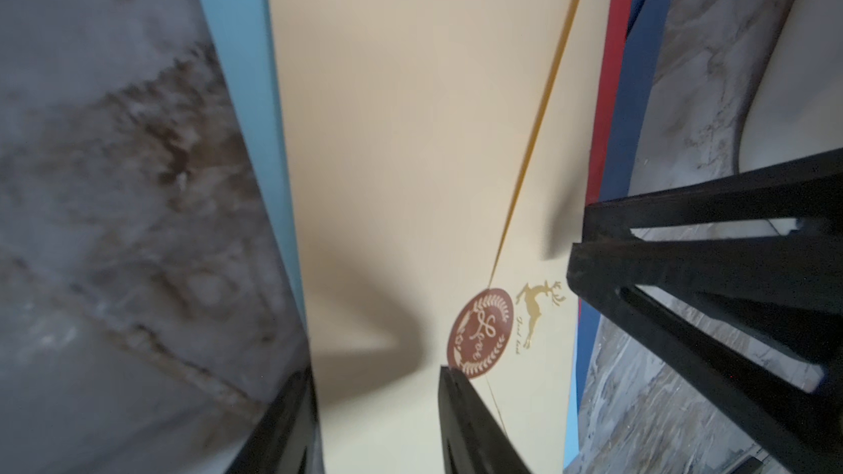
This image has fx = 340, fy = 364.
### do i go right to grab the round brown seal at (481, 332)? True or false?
true

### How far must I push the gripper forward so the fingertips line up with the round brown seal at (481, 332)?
Approx. 13 mm.

